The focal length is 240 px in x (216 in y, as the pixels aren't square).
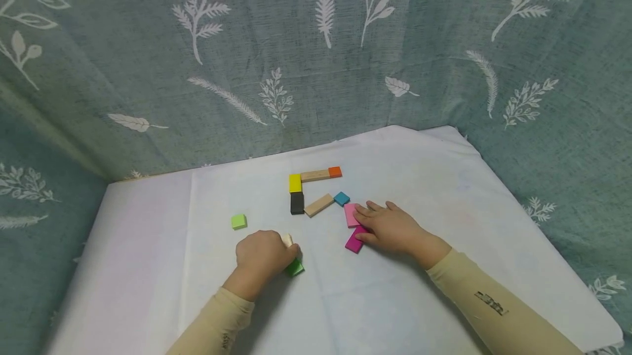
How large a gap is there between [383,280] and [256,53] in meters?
0.56

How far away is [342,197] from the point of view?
57.8cm

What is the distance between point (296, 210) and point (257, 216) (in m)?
0.09

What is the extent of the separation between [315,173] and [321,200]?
9.1 cm

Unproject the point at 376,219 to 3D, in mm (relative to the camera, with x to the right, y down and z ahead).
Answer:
(103, 92, 472)

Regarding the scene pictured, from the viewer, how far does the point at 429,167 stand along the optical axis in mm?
619

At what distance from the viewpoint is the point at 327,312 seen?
0.43 metres

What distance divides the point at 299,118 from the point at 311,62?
15.3 centimetres

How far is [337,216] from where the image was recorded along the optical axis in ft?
1.83

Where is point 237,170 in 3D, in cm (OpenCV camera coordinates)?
(-23.4, -2.1, 64.5)

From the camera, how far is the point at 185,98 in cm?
52.8

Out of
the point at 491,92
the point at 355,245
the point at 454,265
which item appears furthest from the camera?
the point at 491,92

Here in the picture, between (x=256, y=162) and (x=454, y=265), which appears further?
(x=256, y=162)

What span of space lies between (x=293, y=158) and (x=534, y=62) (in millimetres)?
564

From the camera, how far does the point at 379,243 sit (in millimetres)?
454

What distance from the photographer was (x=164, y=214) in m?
0.58

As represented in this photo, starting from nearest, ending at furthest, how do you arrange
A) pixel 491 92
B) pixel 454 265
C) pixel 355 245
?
pixel 454 265 → pixel 355 245 → pixel 491 92

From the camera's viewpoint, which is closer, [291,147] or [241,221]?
[241,221]

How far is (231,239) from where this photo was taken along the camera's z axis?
20.92 inches

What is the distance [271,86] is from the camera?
0.54 metres

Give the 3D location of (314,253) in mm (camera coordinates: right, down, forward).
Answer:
(-19, 180, 508)

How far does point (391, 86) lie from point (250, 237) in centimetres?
50.1

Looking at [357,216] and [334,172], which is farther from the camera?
[334,172]
